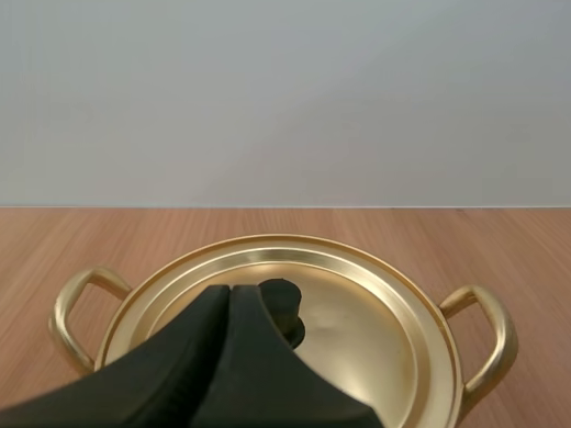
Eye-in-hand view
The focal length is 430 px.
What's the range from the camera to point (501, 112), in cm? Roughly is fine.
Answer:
40
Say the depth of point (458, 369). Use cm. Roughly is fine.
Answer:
19
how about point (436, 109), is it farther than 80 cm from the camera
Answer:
nope
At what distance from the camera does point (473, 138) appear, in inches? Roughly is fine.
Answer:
16
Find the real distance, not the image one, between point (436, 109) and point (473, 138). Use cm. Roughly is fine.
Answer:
5
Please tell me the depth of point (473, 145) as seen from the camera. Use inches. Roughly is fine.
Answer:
16
